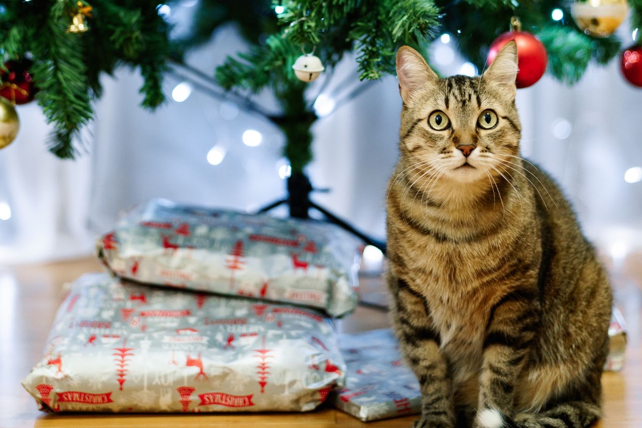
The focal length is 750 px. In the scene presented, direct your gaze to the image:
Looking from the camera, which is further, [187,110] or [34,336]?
[187,110]

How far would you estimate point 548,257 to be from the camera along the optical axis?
3.85 ft

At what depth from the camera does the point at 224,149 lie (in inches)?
96.6

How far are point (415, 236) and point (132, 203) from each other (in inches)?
59.1

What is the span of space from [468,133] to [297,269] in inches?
20.0

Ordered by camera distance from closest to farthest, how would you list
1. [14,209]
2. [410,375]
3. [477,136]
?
[477,136] → [410,375] → [14,209]

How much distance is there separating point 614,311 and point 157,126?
4.93 ft

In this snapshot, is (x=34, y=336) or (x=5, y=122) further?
(x=34, y=336)

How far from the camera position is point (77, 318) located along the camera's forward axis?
1.31 metres

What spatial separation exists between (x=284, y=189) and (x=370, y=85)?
0.46 metres

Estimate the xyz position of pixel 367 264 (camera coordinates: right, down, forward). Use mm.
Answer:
(136, 148, 2227)

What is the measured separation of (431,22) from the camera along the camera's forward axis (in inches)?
42.1

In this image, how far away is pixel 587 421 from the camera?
3.75 ft

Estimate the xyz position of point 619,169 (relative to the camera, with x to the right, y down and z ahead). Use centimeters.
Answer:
(97, -15, 248)

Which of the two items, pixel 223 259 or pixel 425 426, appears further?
pixel 223 259

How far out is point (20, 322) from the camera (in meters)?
1.65

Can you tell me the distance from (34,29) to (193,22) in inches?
28.6

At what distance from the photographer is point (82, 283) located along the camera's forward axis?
1.47 metres

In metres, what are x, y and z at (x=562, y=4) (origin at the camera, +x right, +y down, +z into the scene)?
(0.50, -0.43, 1.57)

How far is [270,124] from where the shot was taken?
2403 mm

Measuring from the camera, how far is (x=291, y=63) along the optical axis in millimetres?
1270

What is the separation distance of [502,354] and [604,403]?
289 millimetres

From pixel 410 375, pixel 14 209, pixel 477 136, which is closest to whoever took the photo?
pixel 477 136
